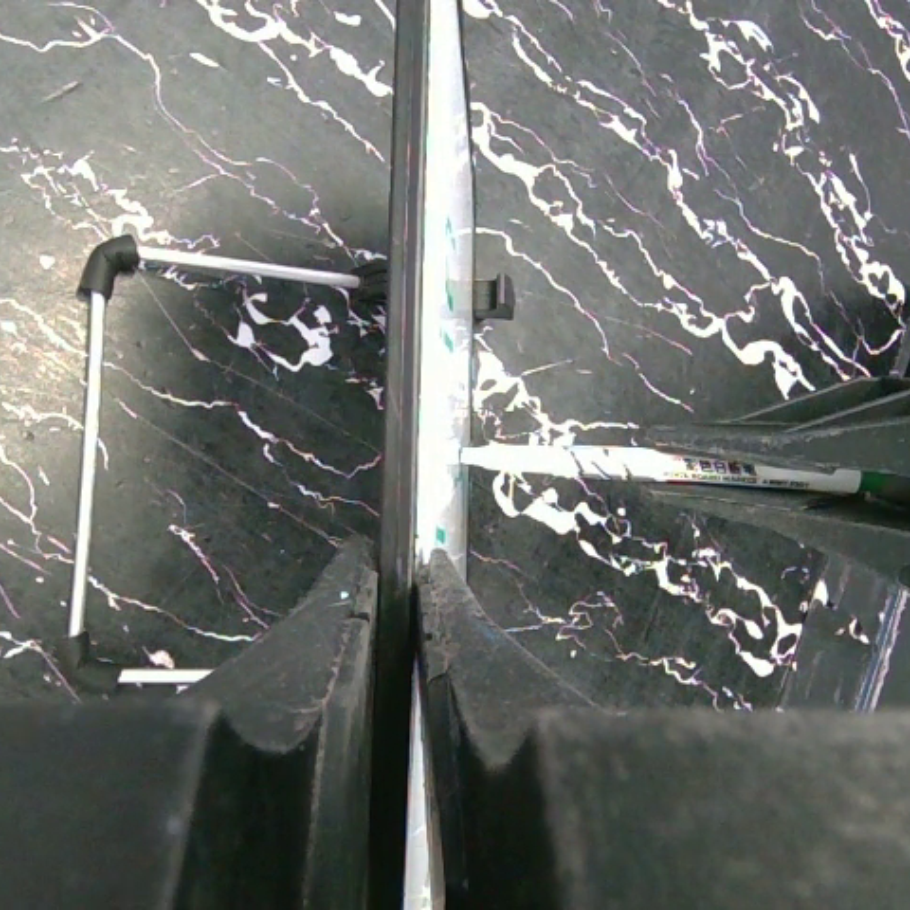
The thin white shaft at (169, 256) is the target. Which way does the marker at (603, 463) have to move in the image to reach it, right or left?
Left.
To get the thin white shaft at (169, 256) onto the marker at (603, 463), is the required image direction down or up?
Down.
